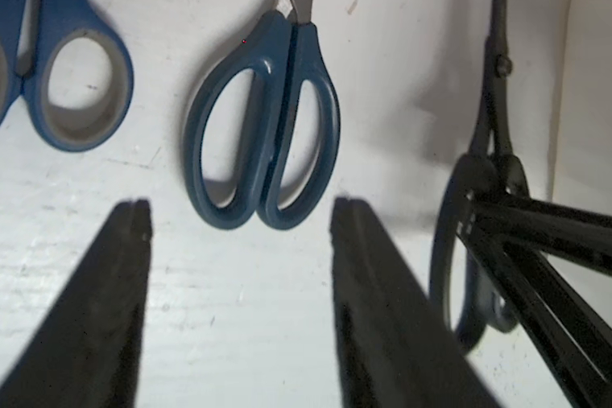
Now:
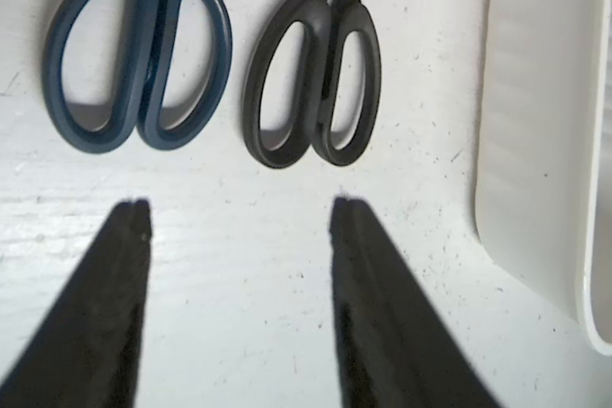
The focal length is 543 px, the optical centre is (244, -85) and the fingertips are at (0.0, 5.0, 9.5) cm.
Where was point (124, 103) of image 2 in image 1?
[248, 182]
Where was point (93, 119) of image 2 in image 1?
[219, 195]
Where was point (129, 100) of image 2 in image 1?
[253, 179]
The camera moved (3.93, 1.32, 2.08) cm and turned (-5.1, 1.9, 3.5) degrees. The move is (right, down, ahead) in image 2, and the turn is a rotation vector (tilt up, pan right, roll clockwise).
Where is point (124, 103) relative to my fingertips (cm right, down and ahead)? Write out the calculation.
In image 1: (248, 182)
Lens distortion: small
Corrected for the turn = (248, 182) rotated by (5.1, -1.9, -3.5) degrees = (244, 124)
Parallax in x = 244 − 124 = 120 px
Pixels from centre = 244 − 244 = 0 px
Depth = (focal length × move right − pixels from centre × move ahead) / parallax = (543 × 3.93 − 0 × 2.08) / 120 = (2133.99 − 0) / 120 = 2133.99 / 120 = 17.8 cm
Right of the camera ≈ -3.9 cm
Down from the camera ≈ 5.8 cm
Offset = (right, down, depth) − fingertips = (-3.9, 5.8, 17.8) − (0.0, 5.0, 9.5) = (-3.9, 0.8, 8.3) cm
Is that point where the fingertips would close? no
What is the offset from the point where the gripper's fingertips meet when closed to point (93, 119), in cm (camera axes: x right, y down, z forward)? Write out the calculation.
In image 1: (219, 195)
Lens distortion: small
Corrected for the turn = (219, 195) rotated by (5.1, -1.9, -3.5) degrees = (217, 138)
Parallax in x = 217 − 93 = 124 px
Pixels from centre = 217 − 244 = -27 px
Depth = (focal length × move right − pixels from centre × move ahead) / parallax = (543 × 3.93 − (-27) × 2.08) / 124 = (2133.99 − (-56.16)) / 124 = 2190.15 / 124 = 17.7 cm
Right of the camera ≈ -4.9 cm
Down from the camera ≈ 6.3 cm
Offset = (right, down, depth) − fingertips = (-4.9, 6.3, 17.7) − (0.0, 5.0, 9.5) = (-4.9, 1.3, 8.2) cm
Is that point where the fingertips would close? no
